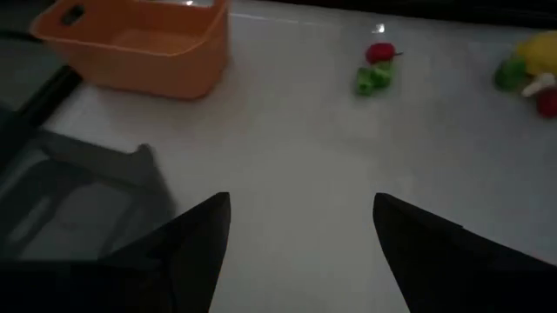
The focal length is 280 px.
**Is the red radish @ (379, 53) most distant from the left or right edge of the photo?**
Left

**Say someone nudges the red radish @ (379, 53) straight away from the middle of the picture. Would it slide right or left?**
Right

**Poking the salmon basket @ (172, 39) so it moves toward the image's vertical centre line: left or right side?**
Left

